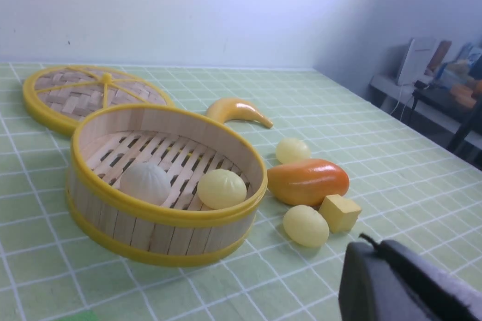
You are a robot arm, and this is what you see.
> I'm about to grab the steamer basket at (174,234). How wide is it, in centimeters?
19.7 centimeters
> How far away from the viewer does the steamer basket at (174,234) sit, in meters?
0.386 meters
